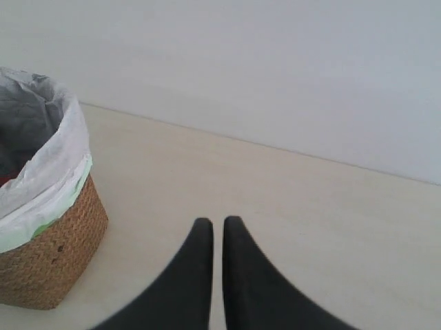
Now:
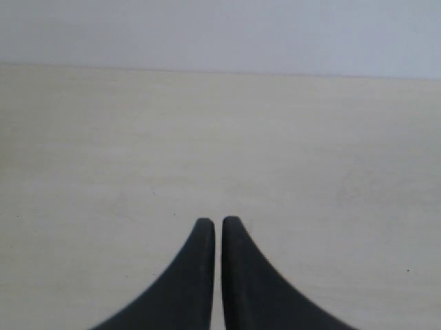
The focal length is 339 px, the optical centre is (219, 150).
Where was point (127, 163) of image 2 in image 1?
hidden
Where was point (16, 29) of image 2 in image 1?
[139, 95]
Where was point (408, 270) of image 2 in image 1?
out of view
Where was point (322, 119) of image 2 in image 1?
[418, 255]
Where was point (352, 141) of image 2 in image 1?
out of view
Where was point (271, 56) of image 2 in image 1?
[374, 157]
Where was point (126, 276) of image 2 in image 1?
out of view
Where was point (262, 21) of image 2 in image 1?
[372, 130]
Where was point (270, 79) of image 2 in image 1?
[369, 179]
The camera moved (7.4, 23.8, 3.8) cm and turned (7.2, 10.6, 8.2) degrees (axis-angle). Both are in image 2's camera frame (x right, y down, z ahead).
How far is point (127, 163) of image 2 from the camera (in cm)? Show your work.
Same point in image 1: hidden, so can't triangulate
Depth ≈ 43.0 cm
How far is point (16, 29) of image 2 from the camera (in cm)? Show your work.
Same point in image 1: (139, 95)
Lens distortion: small
Without the rotation = (139, 95) rotated by (-7.2, -10.6, -8.2) degrees = (66, 153)
Disparity in y = 153 − 29 = 124 px
Pixels from centre = 153 − 150 = 3 px
Depth = (focal length × move down − pixels from centre × move ahead) / disparity = (339 × 23.8 − 3 × 3.8) / 124 = (8068.2 − 11.4) / 124 = 8056.8 / 124 = 65.0 cm
